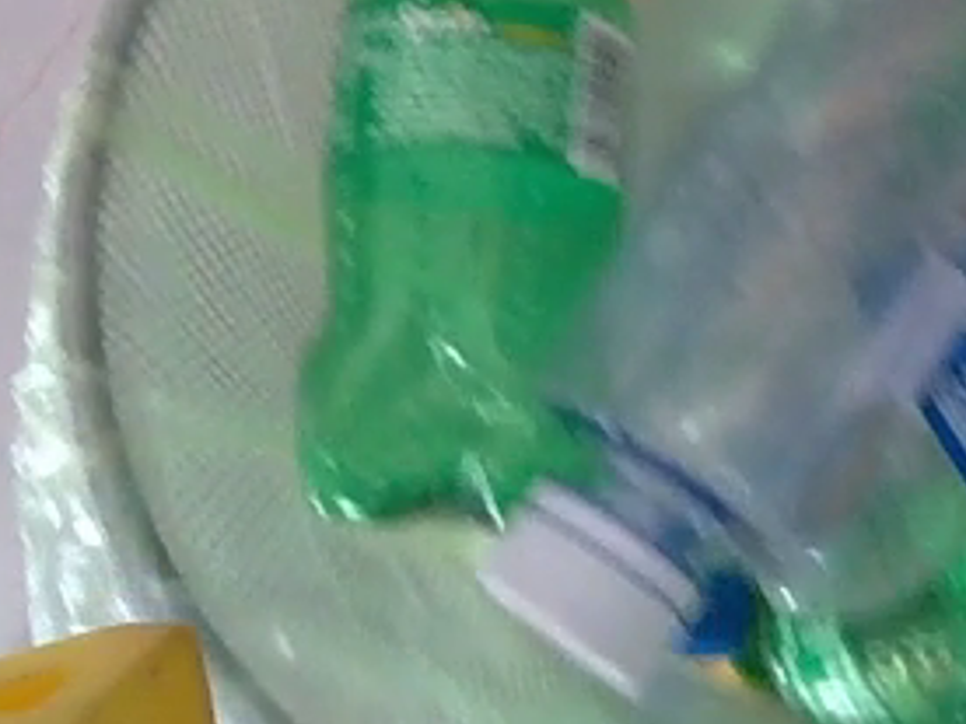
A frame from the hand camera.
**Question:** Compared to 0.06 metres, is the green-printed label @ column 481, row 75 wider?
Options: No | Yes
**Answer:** No

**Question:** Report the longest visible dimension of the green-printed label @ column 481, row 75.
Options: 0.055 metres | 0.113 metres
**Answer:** 0.055 metres

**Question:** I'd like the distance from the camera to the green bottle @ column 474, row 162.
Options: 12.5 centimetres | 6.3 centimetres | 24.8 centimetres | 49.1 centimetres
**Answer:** 24.8 centimetres

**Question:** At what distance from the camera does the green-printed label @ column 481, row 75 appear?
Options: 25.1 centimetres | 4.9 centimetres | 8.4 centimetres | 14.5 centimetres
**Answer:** 25.1 centimetres

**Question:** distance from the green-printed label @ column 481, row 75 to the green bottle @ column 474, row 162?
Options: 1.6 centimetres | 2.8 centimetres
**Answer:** 1.6 centimetres

